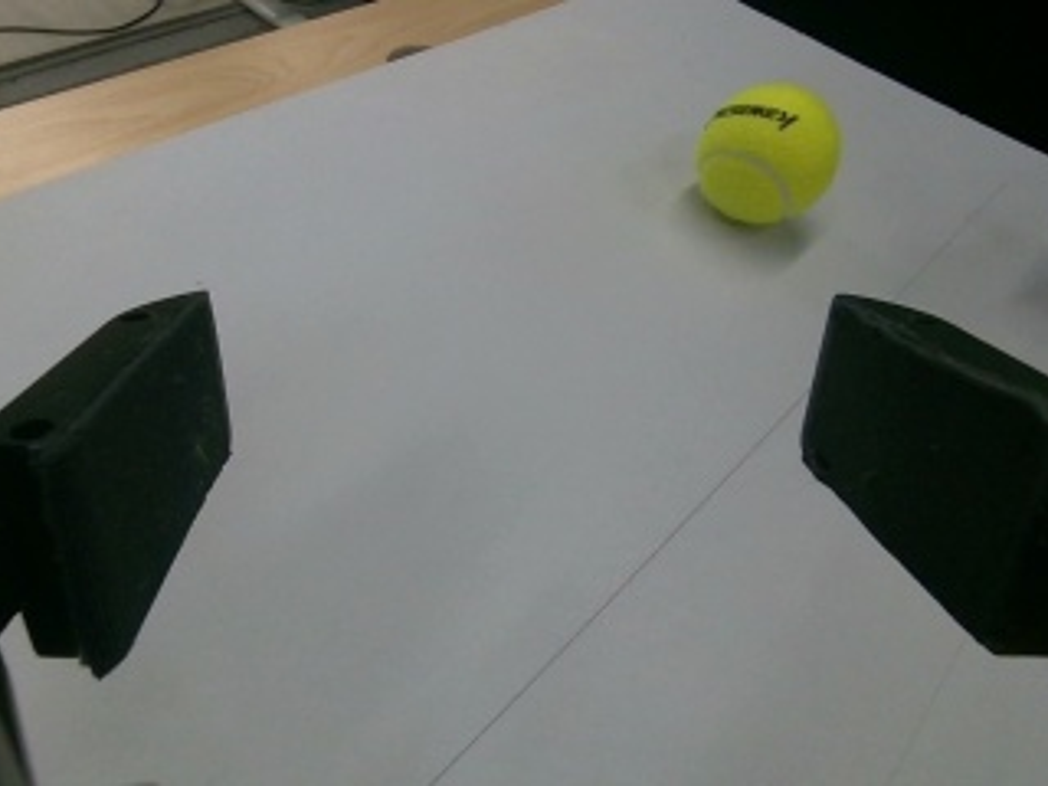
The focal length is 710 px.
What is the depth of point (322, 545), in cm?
22.6
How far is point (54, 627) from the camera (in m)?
0.071
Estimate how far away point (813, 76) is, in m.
0.487
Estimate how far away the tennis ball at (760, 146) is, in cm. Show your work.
Actual span: about 6.2 cm
Edges: (721, 107), (813, 199)
Span in the image = sqrt((813 - 721)^2 + (199 - 107)^2) = 130 px
Distance = focal length * actual span / span in the image = 710 * 6.2 / 130 = 33.9 cm
